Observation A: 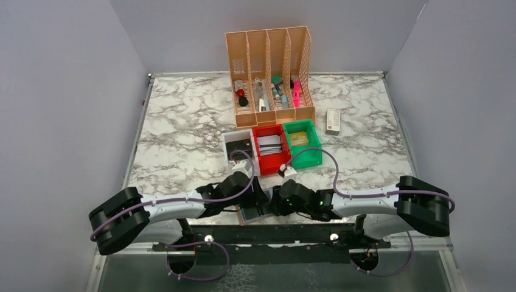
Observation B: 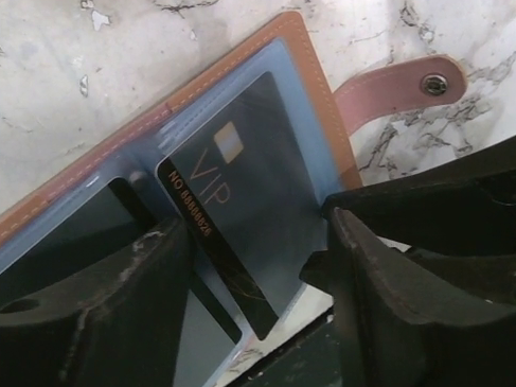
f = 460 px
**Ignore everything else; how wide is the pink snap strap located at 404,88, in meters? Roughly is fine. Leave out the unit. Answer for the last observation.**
0.02

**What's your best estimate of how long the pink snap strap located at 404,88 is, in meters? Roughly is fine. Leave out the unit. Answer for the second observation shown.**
0.05

